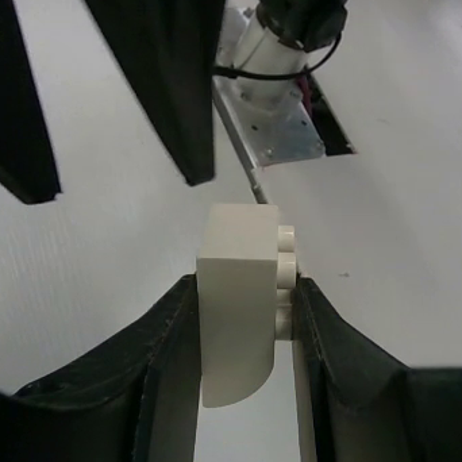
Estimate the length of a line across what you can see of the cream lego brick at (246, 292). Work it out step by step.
Actual span ≈ 5.2 cm
Endpoints: (244, 204), (250, 395)
Apparent span = √((250 − 244)² + (395 − 204)²) = 191 px
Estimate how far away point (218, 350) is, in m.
0.137
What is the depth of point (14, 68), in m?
0.152
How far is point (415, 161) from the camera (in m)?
0.594
